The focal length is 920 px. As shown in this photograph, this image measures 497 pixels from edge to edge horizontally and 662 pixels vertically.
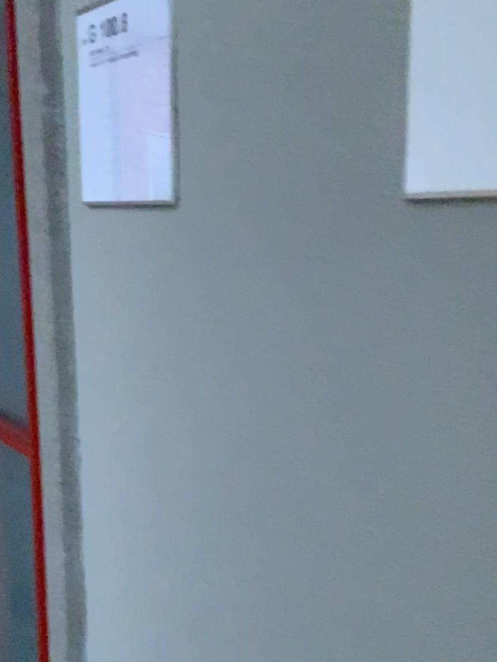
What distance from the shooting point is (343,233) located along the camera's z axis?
2.34 feet

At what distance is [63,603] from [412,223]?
794 mm

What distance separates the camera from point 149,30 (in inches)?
36.5

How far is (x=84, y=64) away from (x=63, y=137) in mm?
90

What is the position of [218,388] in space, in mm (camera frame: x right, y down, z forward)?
(-29, 55, 883)

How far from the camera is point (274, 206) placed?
0.78 metres

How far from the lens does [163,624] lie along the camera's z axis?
3.35ft

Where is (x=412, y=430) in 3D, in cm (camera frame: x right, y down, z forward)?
(12, 7, 66)

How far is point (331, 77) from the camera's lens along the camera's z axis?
0.71 metres

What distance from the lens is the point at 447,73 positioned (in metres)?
0.61

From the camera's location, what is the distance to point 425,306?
0.64 metres

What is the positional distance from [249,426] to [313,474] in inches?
4.0

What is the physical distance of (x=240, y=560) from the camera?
874 mm

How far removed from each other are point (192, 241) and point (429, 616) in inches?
16.8

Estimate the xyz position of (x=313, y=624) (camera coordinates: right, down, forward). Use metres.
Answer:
(0.06, 0.25, 0.78)

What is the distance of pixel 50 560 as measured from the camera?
3.96 feet

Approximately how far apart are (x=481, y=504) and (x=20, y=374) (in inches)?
56.8
